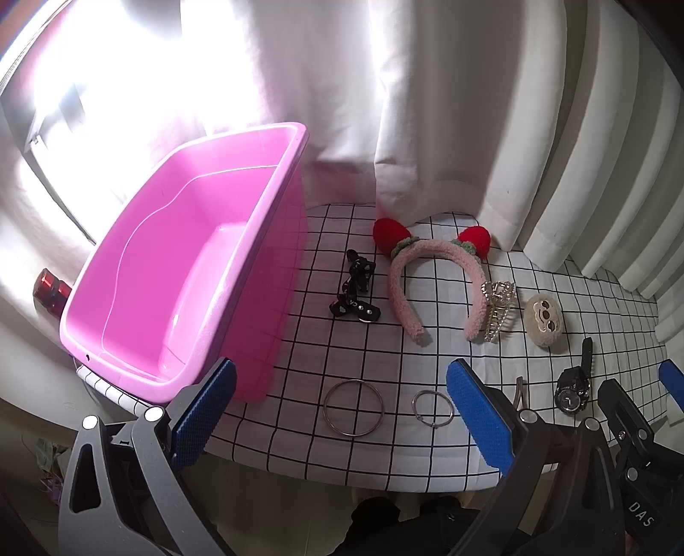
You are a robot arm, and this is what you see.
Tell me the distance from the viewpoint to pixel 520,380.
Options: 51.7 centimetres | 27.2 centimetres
27.2 centimetres
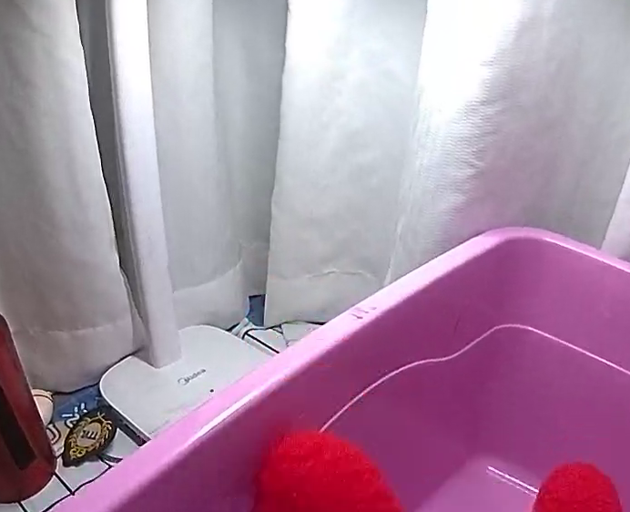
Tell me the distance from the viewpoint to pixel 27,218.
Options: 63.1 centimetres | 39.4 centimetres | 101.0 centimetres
39.4 centimetres
